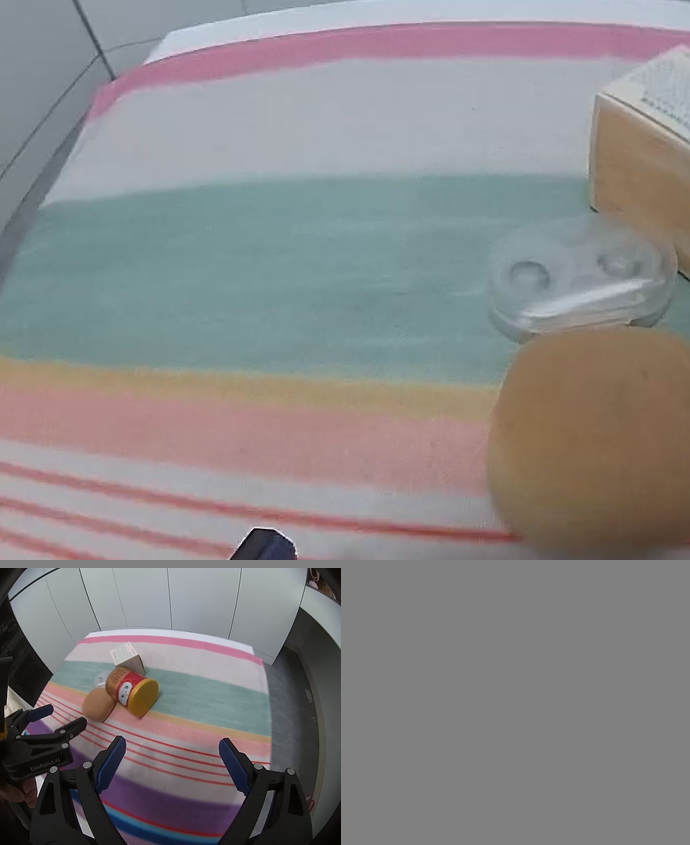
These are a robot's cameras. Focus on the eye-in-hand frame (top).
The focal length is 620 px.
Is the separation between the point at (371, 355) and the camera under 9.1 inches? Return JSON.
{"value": true}
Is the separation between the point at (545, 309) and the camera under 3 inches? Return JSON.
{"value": false}
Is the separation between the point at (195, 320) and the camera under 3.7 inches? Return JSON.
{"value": false}
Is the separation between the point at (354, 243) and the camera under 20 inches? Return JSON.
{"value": true}
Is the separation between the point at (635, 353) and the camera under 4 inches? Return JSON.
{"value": false}
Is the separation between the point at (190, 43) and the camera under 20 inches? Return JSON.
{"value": true}
